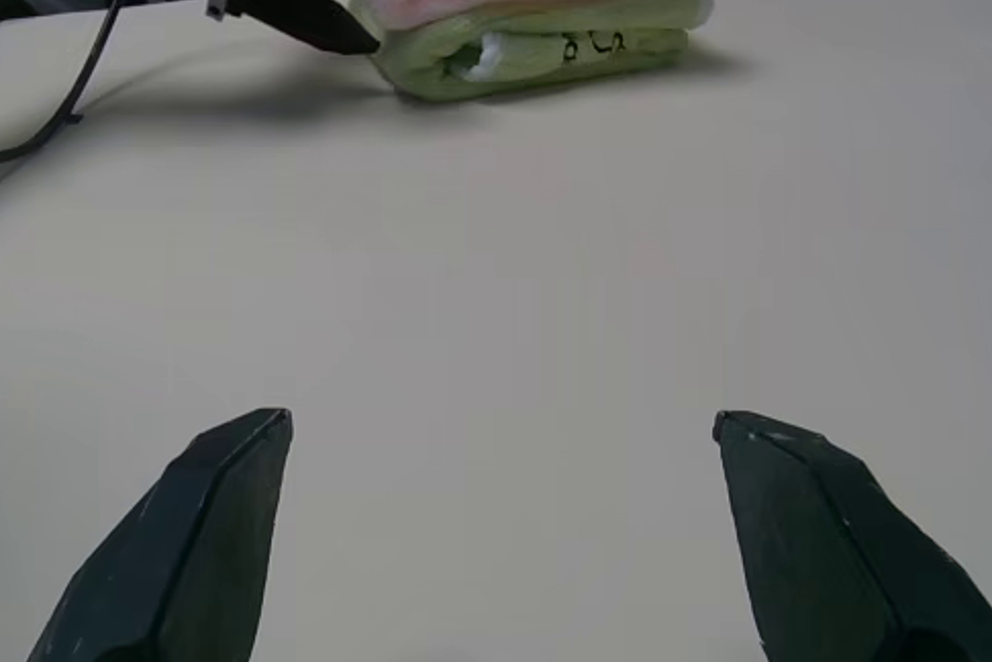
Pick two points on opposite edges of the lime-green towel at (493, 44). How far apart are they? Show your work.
True span ~ 17.6 cm
Endpoints: (380, 50), (686, 35)
Apparent span = sqrt((686 - 380)**2 + (50 - 35)**2) = 306 px
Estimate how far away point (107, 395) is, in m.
0.242
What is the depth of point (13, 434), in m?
0.228
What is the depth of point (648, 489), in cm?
20.3
